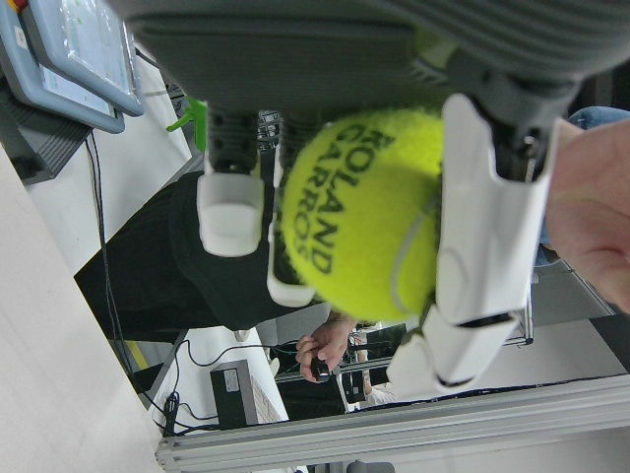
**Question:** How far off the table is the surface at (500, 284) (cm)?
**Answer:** 42.3 cm

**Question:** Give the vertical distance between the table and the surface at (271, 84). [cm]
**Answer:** 38.5 cm

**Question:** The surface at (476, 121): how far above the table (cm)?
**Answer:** 42.1 cm

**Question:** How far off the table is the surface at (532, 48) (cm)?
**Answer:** 42.6 cm

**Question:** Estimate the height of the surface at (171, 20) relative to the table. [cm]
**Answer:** 37.5 cm

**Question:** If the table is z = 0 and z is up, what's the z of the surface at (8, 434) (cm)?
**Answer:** 0.0 cm

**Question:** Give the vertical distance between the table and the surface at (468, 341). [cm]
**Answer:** 41.6 cm

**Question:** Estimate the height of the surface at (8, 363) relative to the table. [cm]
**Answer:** 0.0 cm

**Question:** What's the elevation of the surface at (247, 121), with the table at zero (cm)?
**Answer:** 37.0 cm

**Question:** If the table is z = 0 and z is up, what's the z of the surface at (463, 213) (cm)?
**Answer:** 41.8 cm

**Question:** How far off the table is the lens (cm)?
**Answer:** 40.6 cm

